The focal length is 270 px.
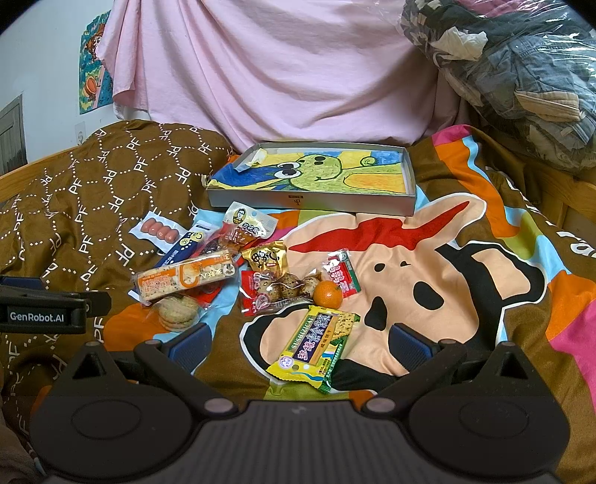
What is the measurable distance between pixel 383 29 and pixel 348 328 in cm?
67.8

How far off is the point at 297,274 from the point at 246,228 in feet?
0.349

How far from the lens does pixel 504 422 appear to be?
0.040m

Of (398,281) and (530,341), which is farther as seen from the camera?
(398,281)

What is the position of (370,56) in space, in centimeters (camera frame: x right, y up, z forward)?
(17.1, 49.2, 52.6)

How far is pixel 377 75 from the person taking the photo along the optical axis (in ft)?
1.733

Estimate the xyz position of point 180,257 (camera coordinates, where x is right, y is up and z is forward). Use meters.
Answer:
(-0.168, 0.001, 0.367)

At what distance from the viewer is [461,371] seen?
0.073 m

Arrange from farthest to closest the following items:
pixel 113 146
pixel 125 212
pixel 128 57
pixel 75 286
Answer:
pixel 128 57 > pixel 113 146 > pixel 125 212 > pixel 75 286

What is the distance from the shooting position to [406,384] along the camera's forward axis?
63 mm

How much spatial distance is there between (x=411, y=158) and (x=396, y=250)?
248 millimetres

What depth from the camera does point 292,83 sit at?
1.817 feet

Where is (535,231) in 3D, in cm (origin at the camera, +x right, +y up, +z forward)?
(27.8, 3.2, 23.8)

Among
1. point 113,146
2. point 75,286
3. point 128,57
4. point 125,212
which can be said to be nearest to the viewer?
point 75,286

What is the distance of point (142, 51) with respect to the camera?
1.614 ft

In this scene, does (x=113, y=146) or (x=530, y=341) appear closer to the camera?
(x=530, y=341)

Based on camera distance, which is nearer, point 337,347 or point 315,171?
point 337,347

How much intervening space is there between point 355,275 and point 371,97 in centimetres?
47.6

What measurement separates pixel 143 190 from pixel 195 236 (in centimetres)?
15.2

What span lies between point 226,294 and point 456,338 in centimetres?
26.8

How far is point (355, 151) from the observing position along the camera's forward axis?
22.72 inches

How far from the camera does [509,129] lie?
371mm

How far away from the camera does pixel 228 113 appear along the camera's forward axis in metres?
0.586
